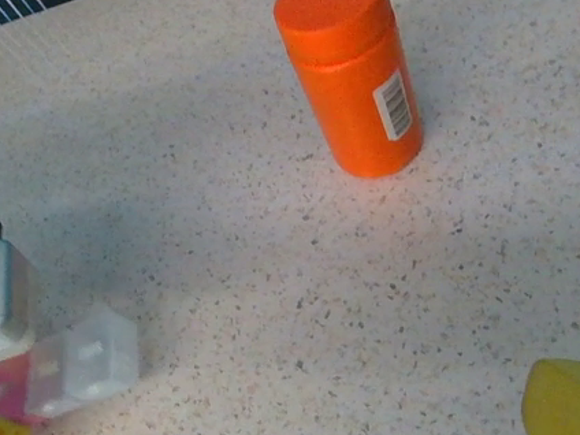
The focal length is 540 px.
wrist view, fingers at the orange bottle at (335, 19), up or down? Up.
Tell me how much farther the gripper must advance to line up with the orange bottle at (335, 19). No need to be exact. 165 millimetres.
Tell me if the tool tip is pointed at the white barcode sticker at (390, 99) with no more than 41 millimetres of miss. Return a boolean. False
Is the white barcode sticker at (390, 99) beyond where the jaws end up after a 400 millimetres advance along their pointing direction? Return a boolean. False
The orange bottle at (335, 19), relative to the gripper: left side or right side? Right.
